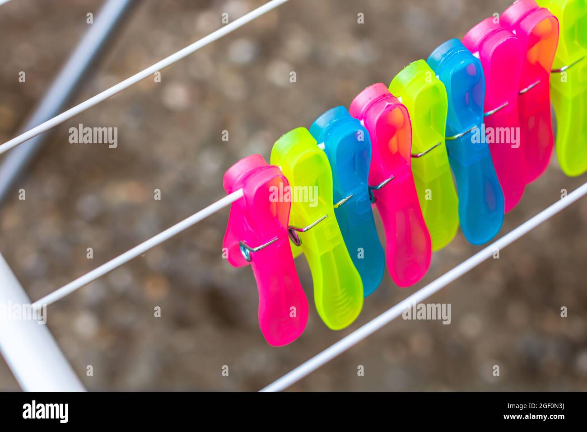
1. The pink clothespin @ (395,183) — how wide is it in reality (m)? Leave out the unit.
0.015
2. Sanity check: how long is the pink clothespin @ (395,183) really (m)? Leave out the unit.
0.071
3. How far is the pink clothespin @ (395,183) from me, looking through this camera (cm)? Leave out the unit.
38.1
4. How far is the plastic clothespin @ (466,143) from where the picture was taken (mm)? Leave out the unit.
392
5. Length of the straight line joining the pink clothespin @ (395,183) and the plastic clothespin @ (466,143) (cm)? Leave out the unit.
3.2
